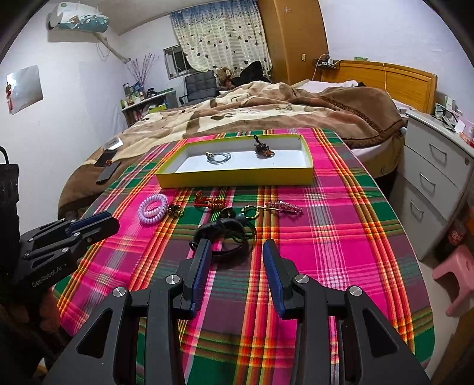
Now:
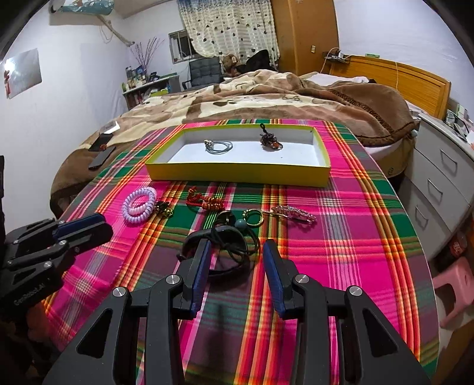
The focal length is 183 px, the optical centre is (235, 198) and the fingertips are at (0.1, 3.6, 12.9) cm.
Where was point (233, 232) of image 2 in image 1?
[234, 223]
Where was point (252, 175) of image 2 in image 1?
[248, 179]
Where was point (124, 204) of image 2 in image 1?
[139, 209]
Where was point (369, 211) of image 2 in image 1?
[350, 201]
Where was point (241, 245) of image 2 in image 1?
[241, 232]
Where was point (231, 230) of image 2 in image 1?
[232, 221]
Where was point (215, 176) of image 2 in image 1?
[217, 182]
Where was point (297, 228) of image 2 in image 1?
[287, 218]
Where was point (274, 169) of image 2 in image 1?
[266, 173]
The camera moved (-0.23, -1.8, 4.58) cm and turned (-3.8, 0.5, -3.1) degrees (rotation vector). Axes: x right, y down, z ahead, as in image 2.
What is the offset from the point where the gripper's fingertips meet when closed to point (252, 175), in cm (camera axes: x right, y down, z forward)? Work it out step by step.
Match in image 1: (248, 179)
Lens distortion: small
With the camera's turn undone = (248, 179) rotated by (3.8, -0.5, 3.1) degrees = (248, 167)
Parallax in y = 167 − 175 = -8 px, too small to triangulate
Depth by eye ≈ 24.0 cm
Right of the camera = (x − centre x) × depth ÷ focal length = (252 − 235) × 24.0 ÷ 183 = 2.2 cm
Down from the camera = (y − centre y) × depth ÷ focal length = (175 − 198) × 24.0 ÷ 183 = -3.0 cm
From the fingertips = (right, down, depth) − fingertips = (2.2, -3.0, 24.0) − (0.1, 3.6, 12.9) = (2.1, -6.6, 11.1) cm
If I closed now, would that point be between the fingertips? no
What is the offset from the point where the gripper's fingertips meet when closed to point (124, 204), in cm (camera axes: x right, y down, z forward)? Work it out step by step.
Match in image 1: (139, 209)
Lens distortion: too large to triangulate
Depth by eye ≈ 22.5 cm
Right of the camera ≈ -15.8 cm
Down from the camera ≈ 0.8 cm
From the fingertips = (right, down, depth) − fingertips = (-15.8, 0.8, 22.5) − (0.1, 3.6, 12.9) = (-15.9, -2.8, 9.6) cm
If I closed now, would that point be between the fingertips? no
